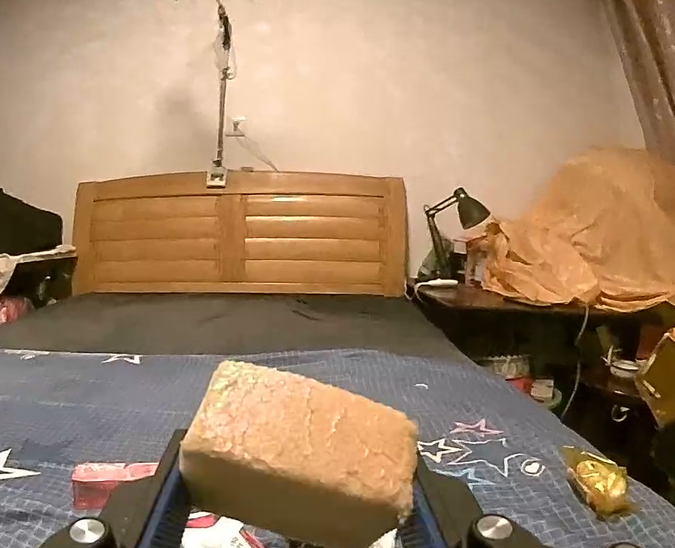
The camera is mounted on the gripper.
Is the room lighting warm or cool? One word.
Warm
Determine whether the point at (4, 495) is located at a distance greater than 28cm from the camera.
yes
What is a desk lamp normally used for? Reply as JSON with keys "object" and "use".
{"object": "desk lamp", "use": "lighting a work or reading area"}
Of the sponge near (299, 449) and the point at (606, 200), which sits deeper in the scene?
The farther one is the point at (606, 200).
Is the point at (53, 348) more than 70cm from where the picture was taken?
yes
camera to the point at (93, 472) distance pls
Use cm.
Looks like 40cm.
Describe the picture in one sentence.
A gripper holds a tan, sponge-like block above a bed with a blue star-patterned cover, with a wooden headboard behind and a cluttered desk to the right.
